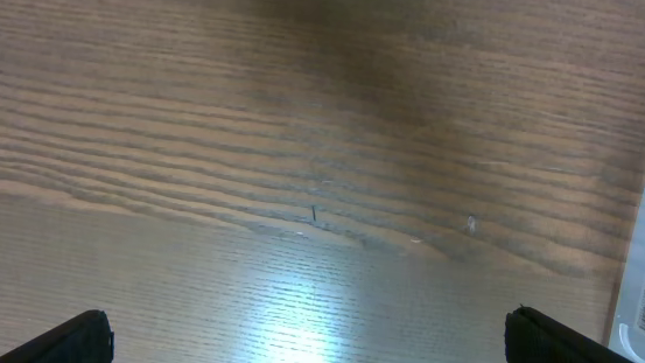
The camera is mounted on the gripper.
Along the camera's viewing axis, pixel (414, 328) is 26.7 centimeters out.
Pixel (60, 321) lies at roughly 27.3 centimeters from the camera.
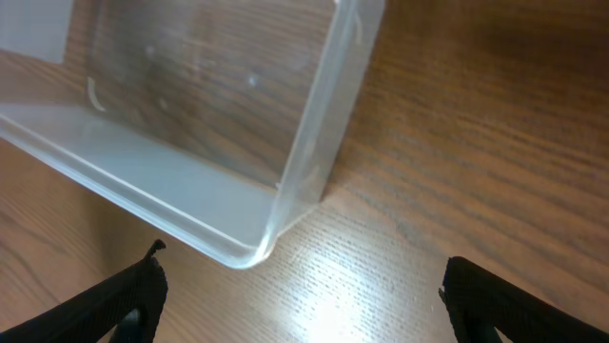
Along the camera's viewing axis, pixel (192, 22) is 27.3 centimeters out.
Pixel (37, 293) lies at roughly 39.0 centimeters from the camera.
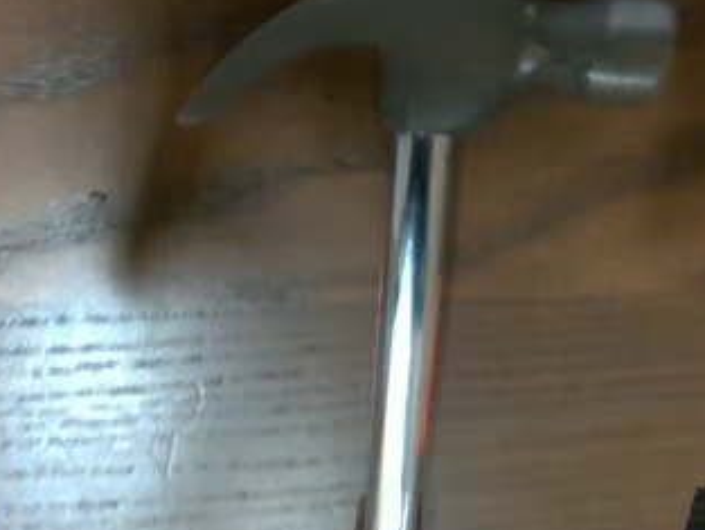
Along the camera's viewing axis, pixel (399, 400) is 12.7 centimeters out.
Pixel (435, 156) lies at roughly 11.0 centimeters from the camera.
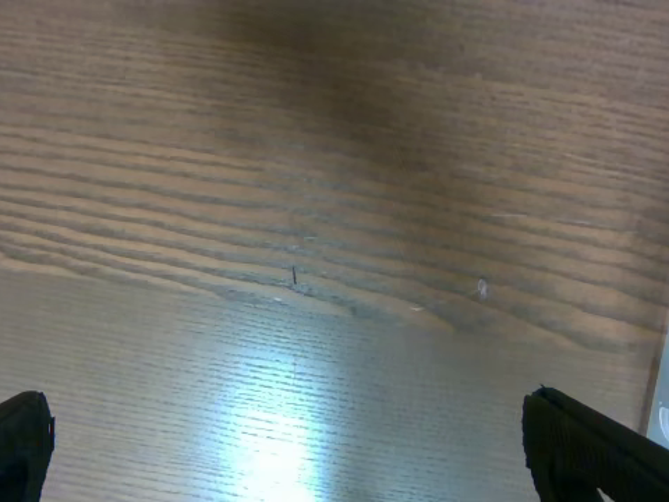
Along the camera's viewing axis, pixel (666, 28) is 25.6 centimeters out.
Pixel (452, 156) lies at roughly 25.8 centimeters from the camera.
